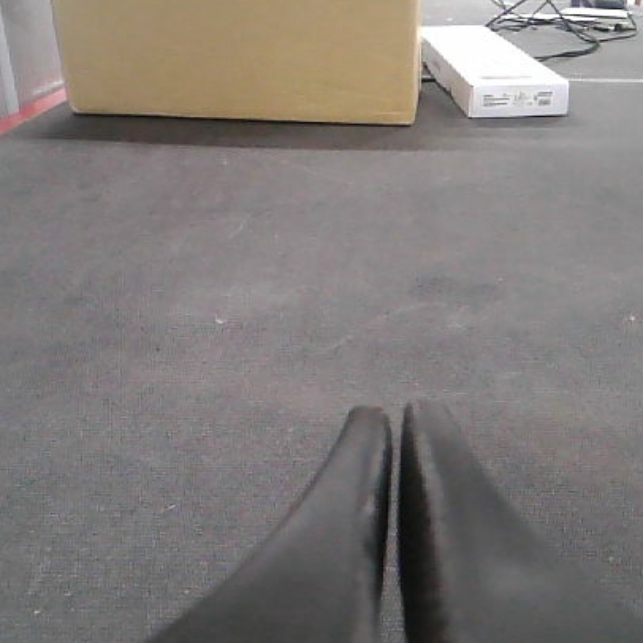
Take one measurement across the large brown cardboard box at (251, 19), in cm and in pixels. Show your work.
Real size ≈ 44.6 cm
Opposite edges: (56, 19), (417, 19)
Apparent size = 417 − 56 = 361 px
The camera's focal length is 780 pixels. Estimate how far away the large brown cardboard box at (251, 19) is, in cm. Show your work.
Distance = focal length × real size / apparent size = 780 × 44.6 / 361 = 96.4 cm
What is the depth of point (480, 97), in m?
1.038
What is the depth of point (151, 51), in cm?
98.2
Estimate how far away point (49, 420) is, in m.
0.418
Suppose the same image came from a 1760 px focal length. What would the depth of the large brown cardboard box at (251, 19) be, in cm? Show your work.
Distance = focal length × real size / apparent size = 1760 × 44.6 / 361 = 217.4 cm
